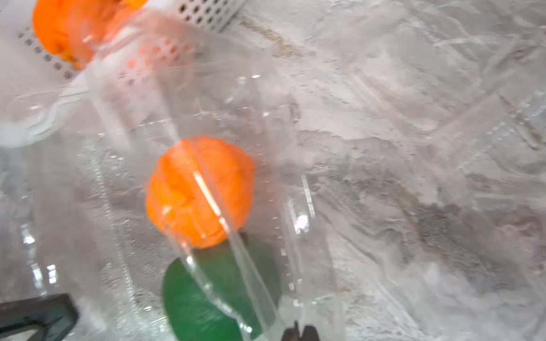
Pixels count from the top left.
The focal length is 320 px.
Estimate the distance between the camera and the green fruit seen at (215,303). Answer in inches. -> 7.3 inches
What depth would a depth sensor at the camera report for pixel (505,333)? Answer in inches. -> 8.4 inches
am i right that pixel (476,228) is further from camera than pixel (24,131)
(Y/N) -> Y
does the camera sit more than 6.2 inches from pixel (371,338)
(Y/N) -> Y
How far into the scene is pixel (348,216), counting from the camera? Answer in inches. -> 9.9 inches
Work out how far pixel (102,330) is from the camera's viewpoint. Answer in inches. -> 10.2 inches
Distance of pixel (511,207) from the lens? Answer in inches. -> 9.2 inches
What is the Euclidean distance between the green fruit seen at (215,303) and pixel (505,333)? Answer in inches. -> 7.8 inches
